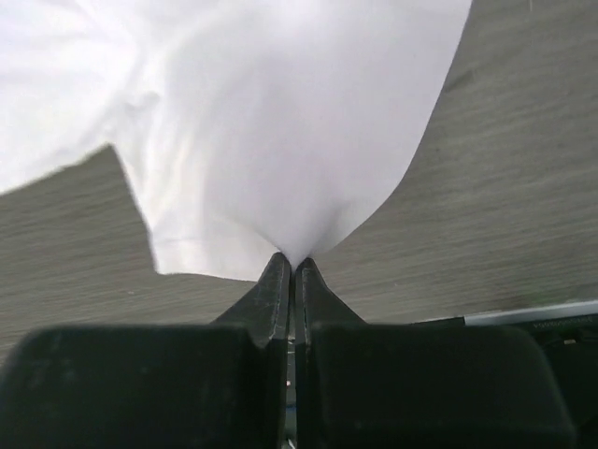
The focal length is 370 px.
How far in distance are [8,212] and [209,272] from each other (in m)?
0.16

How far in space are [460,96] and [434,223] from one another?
0.244ft

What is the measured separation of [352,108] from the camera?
0.21 m

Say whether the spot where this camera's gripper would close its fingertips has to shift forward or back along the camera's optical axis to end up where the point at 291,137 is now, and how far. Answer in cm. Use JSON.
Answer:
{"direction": "forward", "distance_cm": 7.0}

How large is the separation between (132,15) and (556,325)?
322mm

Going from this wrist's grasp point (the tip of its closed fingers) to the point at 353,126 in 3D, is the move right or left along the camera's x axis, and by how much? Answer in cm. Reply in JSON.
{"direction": "right", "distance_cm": 3.4}

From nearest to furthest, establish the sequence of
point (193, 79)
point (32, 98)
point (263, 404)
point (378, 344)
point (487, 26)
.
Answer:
point (378, 344), point (263, 404), point (487, 26), point (193, 79), point (32, 98)

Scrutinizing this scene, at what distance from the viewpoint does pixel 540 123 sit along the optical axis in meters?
0.20

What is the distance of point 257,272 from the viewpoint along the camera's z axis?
0.25 meters

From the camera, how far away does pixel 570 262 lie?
0.726ft

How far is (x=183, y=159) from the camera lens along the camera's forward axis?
0.23m

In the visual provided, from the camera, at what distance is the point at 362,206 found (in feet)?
0.75

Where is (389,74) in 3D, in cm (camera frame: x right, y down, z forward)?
(4.9, -8.3, 20.2)

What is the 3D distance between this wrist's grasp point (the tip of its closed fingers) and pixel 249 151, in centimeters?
10.3

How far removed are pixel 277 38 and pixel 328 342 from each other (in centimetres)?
20.5

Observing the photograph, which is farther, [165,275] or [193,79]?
[165,275]

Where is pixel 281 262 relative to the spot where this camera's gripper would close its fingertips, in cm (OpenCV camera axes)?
(-0.4, -0.4, -1.5)

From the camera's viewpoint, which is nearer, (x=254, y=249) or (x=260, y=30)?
(x=260, y=30)

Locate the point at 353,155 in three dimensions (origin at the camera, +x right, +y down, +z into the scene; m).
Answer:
(0.032, -0.041, 0.220)

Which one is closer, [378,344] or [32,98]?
[378,344]

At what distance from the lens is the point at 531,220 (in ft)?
0.71

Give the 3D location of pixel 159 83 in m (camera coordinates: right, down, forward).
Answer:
(-0.086, -0.086, 0.222)

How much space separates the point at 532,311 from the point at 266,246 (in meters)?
0.18

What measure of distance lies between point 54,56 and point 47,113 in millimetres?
37

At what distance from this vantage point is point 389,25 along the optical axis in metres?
0.19

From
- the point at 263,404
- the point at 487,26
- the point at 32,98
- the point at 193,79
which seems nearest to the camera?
the point at 263,404

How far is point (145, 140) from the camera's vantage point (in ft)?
0.77
